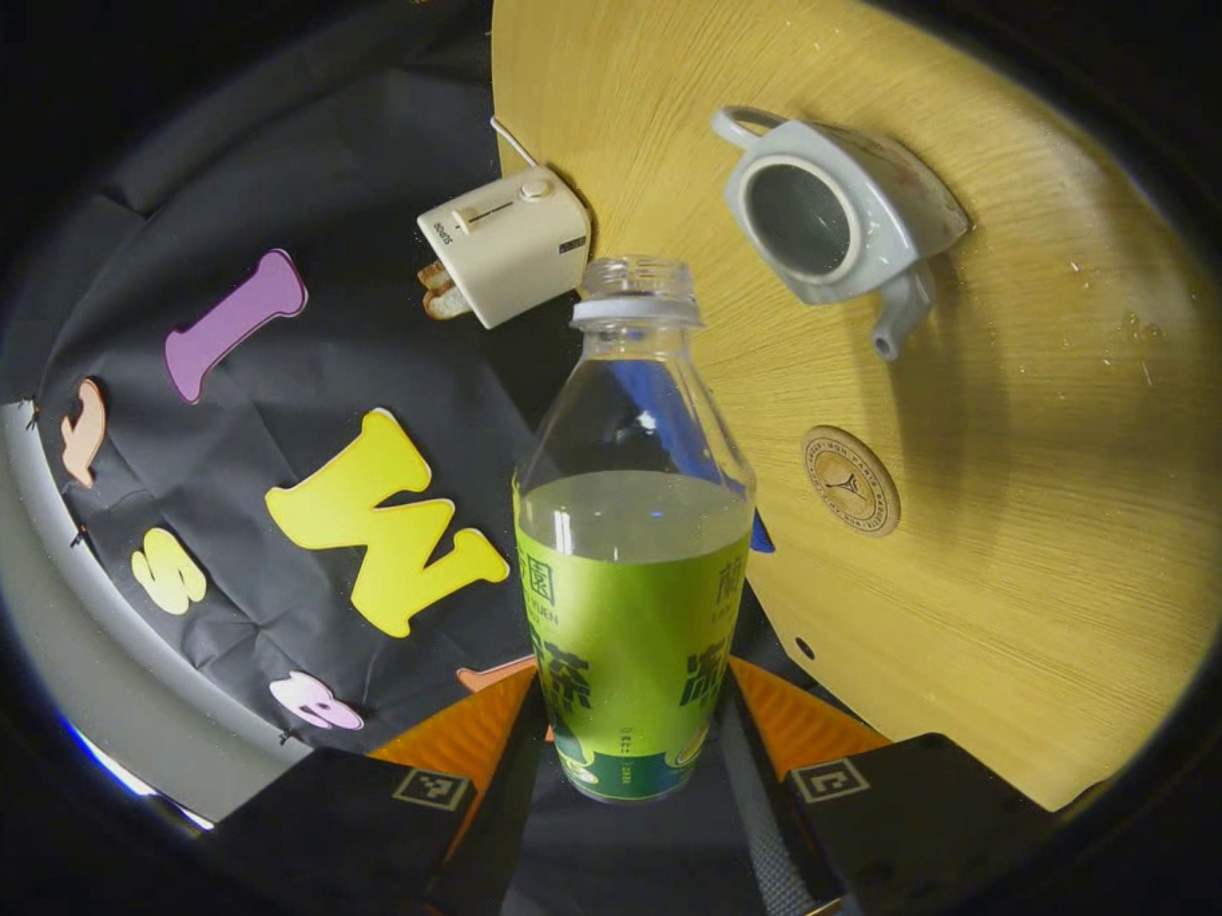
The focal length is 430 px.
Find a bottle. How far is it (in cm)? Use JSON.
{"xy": [633, 483], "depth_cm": 8.3}
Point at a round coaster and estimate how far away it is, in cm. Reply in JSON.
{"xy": [859, 479], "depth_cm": 26.8}
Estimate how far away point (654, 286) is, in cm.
8.7
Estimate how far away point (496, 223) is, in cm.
28.6
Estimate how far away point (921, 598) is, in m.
0.264
